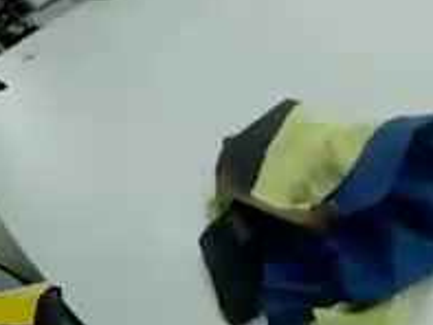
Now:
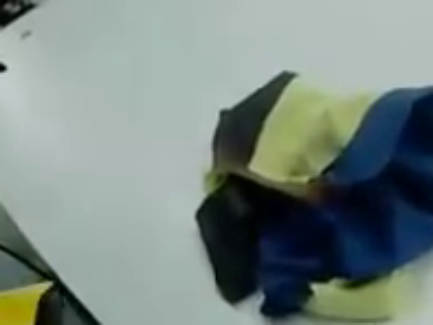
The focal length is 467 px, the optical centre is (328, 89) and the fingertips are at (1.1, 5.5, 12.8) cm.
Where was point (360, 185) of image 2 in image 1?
[361, 212]
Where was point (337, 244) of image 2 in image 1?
[338, 270]
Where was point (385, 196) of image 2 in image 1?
[386, 223]
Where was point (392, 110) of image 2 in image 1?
[393, 139]
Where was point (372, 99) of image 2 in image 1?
[373, 128]
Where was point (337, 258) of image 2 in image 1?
[338, 283]
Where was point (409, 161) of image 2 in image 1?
[410, 188]
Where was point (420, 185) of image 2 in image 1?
[421, 212]
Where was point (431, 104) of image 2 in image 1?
[432, 132]
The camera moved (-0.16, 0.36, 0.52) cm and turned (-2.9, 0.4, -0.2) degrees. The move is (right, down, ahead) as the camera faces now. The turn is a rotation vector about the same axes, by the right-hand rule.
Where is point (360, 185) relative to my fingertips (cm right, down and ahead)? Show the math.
Same point in image 1: (361, 212)
Lens distortion: small
Corrected for the turn = (361, 212) rotated by (2.9, -0.4, 0.2) degrees = (357, 187)
Disparity in x = 357 - 360 = -3 px, too small to triangulate
Depth by eye ~ 29.3 cm
Right of the camera = (x - centre x) * depth / focal length = (360 - 328) * 29.3 / 467 = 2.0 cm
Down from the camera = (y - centre y) * depth / focal length = (185 - 89) * 29.3 / 467 = 6.0 cm
Offset = (right, down, depth) - fingertips = (2.0, 6.0, 29.3) - (1.1, 5.5, 12.8) = (0.9, 0.5, 16.5) cm
Would closing now pinch that exact spot? no
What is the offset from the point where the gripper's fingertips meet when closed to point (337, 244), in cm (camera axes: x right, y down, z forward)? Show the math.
Same point in image 1: (338, 270)
Lens distortion: too large to triangulate
Depth by eye ~ 28.6 cm
Right of the camera ~ 0.5 cm
Down from the camera ~ 9.9 cm
Offset = (right, down, depth) - fingertips = (0.5, 9.9, 28.6) - (1.1, 5.5, 12.8) = (-0.6, 4.4, 15.8) cm
Would closing now pinch that exact spot? no
